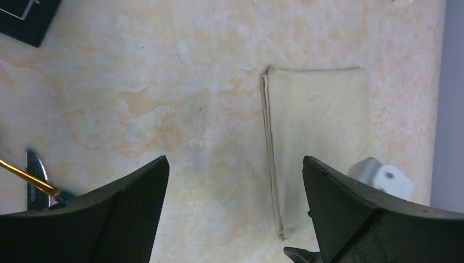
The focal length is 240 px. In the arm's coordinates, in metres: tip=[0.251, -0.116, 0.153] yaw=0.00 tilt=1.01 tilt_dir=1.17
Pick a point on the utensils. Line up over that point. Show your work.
Utensils: at (34, 178)
Going straight down, the gripper lands at: (170, 150)
Offset right in the picture ≈ -0.119 m
Offset up in the picture ≈ -0.021 m
Picture right, in the arm's axes = (cos(yaw), sin(yaw)) = (cos(0.00), sin(0.00)) = (1.000, 0.000)
Picture up, in the arm's axes = (-sin(yaw), cos(yaw)) = (0.000, 1.000)
Move = offset right · picture right + offset up · picture up = -0.119 · (1.000, 0.000) + (-0.021) · (0.000, 1.000) = (-0.119, -0.021) m
New position = tip + move = (0.251, -0.116) + (-0.119, -0.021) = (0.132, -0.137) m
Distance to move = √((-0.119)² + (-0.021)²) = 0.121 m
Lined up before the move (within 0.02 m)? 0.121 ≥ 0.02, so no
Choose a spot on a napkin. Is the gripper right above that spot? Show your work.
Napkin: at (317, 126)
Going straight down, the gripper lands at: (170, 150)
Offset right in the picture ≈ 0.247 m
Offset up in the picture ≈ 0.034 m
Picture right, in the arm's axes = (cos(yaw), sin(yaw)) = (cos(0.00), sin(0.00)) = (1.000, 0.000)
Picture up, in the arm's axes = (-sin(yaw), cos(yaw)) = (0.000, 1.000)
Move = offset right · picture right + offset up · picture up = 0.247 · (1.000, 0.000) + 0.034 · (0.000, 1.000) = (0.247, 0.034) m
New position = tip + move = (0.251, -0.116) + (0.247, 0.034) = (0.498, -0.082) m
Distance to move = √(0.247² + 0.034²) = 0.249 m
Lined up (within 0.02 m)? 0.249 ≥ 0.02, so no
